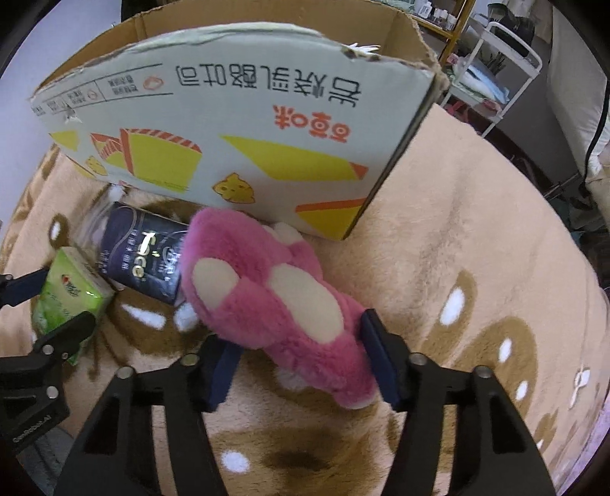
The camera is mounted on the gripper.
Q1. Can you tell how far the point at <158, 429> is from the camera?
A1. 10.7 cm

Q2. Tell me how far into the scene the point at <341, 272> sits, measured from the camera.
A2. 14.5 cm

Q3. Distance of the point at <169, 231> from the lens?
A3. 11.5 cm

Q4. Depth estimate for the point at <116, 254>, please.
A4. 10.8 cm

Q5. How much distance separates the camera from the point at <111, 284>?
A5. 12.8 cm

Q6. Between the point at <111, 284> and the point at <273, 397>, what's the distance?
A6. 13.8 cm

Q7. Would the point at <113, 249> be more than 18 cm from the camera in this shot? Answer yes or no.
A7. no

